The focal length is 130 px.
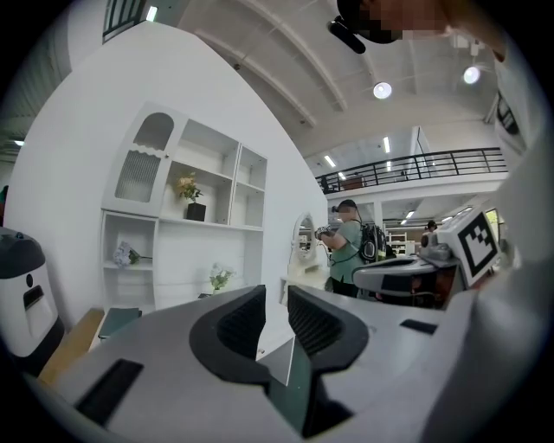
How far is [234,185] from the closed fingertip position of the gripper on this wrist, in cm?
85.4

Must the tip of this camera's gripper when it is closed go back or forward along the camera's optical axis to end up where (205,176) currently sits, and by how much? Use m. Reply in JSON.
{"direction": "forward", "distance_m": 0.681}

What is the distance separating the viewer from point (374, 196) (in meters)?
3.380

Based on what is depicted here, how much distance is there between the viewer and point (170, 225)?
2.452ft

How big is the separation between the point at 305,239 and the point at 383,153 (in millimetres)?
5642

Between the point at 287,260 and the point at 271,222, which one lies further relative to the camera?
the point at 287,260

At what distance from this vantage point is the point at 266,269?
1.333 meters

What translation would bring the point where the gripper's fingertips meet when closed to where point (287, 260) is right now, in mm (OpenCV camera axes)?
(136, 430, 1497)

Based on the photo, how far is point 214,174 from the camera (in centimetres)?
76.0

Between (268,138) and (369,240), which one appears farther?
(268,138)

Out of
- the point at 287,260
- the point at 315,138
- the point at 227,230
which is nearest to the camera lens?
the point at 227,230

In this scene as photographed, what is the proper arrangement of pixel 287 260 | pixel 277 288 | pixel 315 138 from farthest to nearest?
pixel 315 138 > pixel 287 260 > pixel 277 288

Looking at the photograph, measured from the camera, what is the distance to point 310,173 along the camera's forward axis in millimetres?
2201

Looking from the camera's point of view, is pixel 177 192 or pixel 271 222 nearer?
pixel 177 192

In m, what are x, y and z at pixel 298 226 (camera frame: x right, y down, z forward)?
(0.295, 0.061, 1.751)

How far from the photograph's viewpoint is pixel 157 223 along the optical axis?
1.705 feet

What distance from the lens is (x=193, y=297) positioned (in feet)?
2.466

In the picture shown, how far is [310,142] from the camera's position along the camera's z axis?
16.254 feet

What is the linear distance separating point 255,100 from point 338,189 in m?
3.912

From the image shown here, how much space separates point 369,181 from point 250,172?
3.983 metres

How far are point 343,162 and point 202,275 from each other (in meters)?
6.000

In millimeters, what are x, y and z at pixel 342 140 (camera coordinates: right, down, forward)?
(2488, -3074, 4172)

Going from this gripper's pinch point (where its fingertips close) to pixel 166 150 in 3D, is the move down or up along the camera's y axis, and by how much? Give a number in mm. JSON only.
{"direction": "up", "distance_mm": 442}

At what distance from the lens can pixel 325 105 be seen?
150.89 inches

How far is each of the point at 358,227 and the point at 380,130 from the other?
4955 mm

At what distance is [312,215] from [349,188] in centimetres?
293.4

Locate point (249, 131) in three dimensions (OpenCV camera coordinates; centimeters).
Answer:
(-29.3, -99.2, 126.1)
